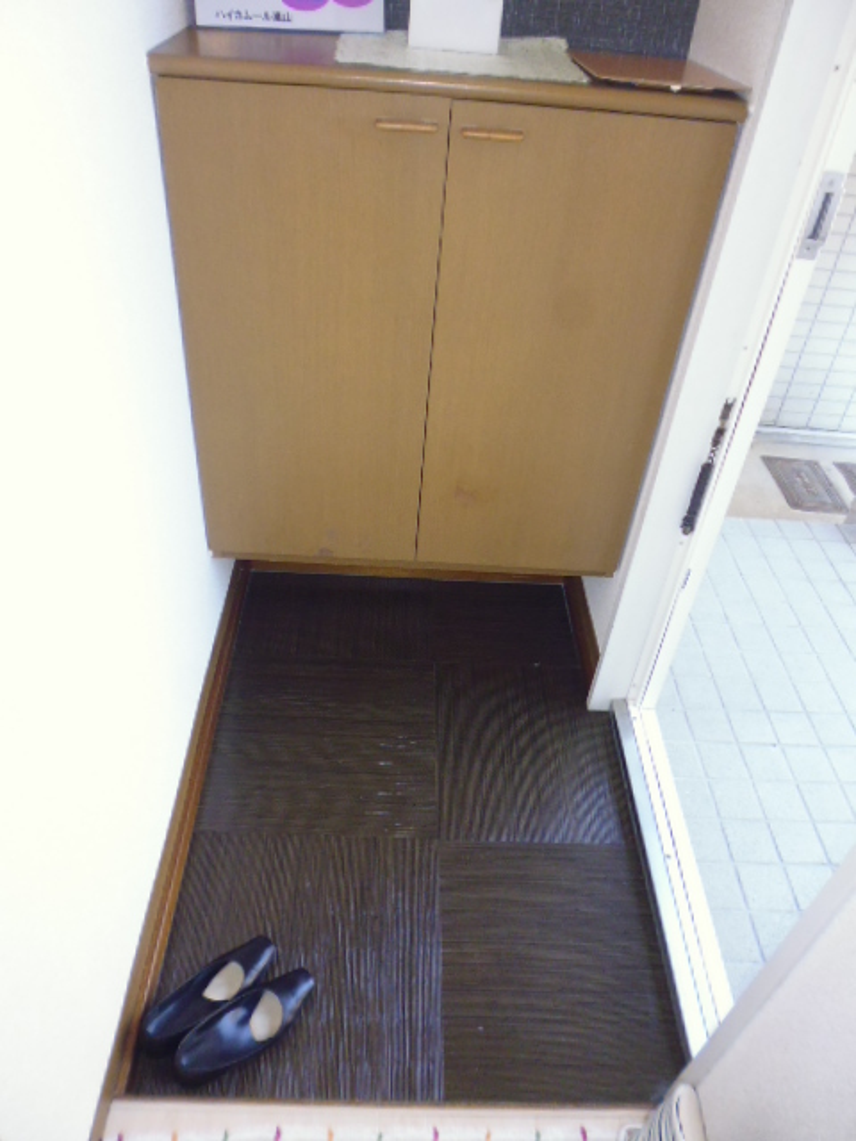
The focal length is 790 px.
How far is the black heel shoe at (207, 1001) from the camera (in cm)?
128.1
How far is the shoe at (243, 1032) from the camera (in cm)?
120.8
